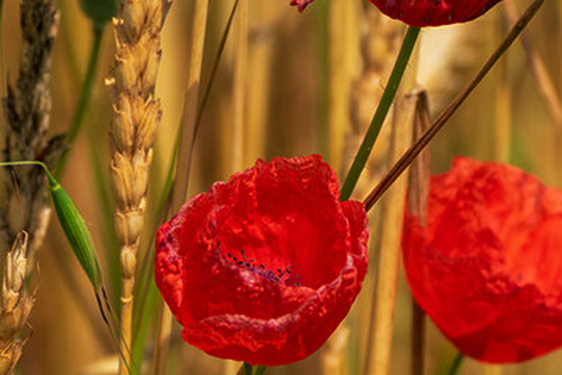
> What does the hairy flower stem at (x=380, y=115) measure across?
0.3 cm
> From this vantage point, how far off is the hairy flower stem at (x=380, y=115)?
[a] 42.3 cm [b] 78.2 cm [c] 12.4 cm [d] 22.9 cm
[a] 42.3 cm
